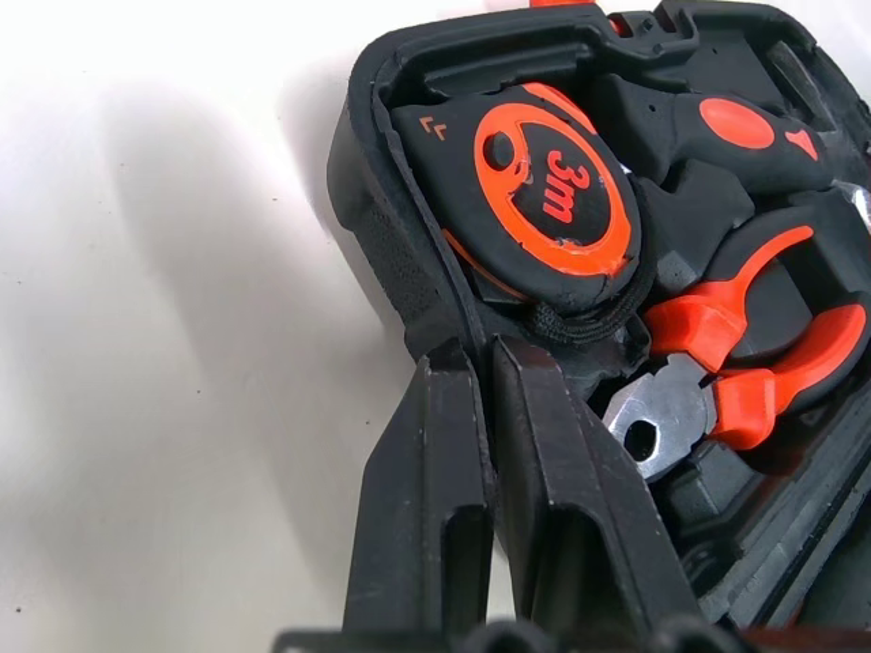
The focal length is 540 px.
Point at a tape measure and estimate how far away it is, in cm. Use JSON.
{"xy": [531, 197], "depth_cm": 11.1}
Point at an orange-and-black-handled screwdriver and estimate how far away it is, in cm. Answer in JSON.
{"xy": [655, 129], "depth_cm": 14.3}
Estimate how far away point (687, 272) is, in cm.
13.0
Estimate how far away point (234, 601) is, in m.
0.091
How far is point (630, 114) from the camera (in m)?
0.142
